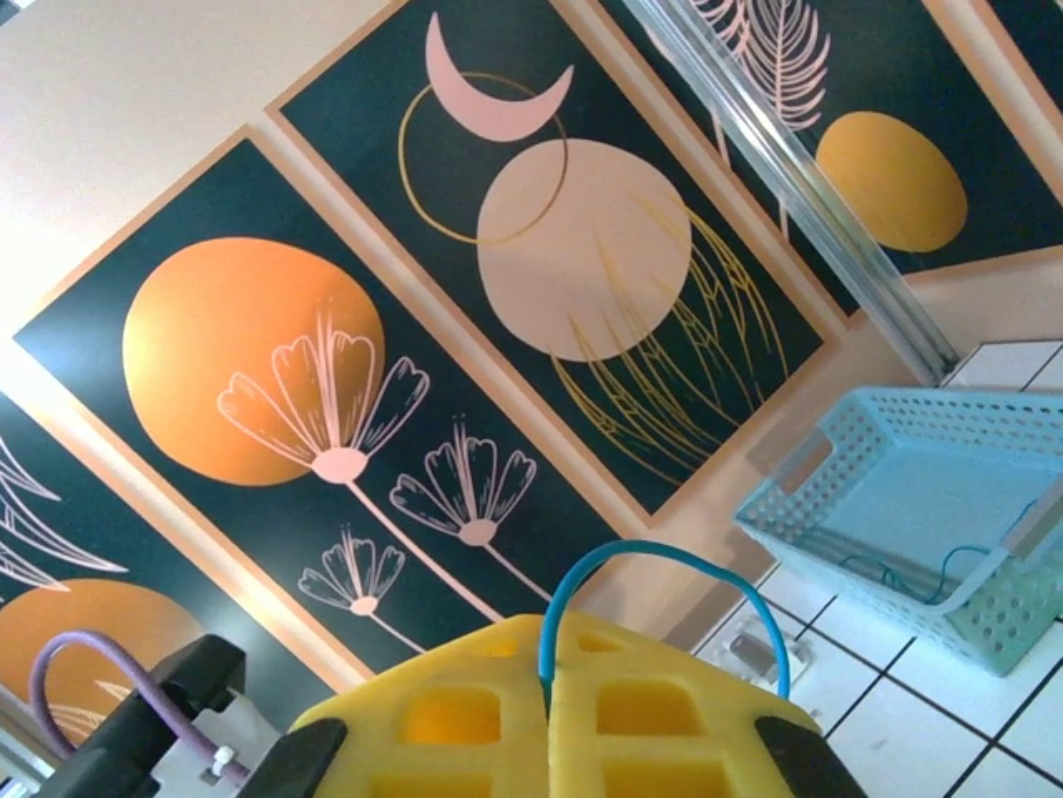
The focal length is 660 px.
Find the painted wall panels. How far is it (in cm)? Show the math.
Location: (582, 250)
Opposite edges: (459, 312), (655, 134)
Apparent span = sqrt((655 - 459)^2 + (312 - 134)^2) = 265 px
Physical span ≈ 30.8 cm
Depth = focal length * physical span / apparent span = 660 * 30.8 / 265 = 76.7 cm
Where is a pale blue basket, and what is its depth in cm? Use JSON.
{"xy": [980, 614], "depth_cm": 43.8}
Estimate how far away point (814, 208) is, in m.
0.775
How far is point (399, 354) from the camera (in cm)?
71.9
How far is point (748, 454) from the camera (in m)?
0.803
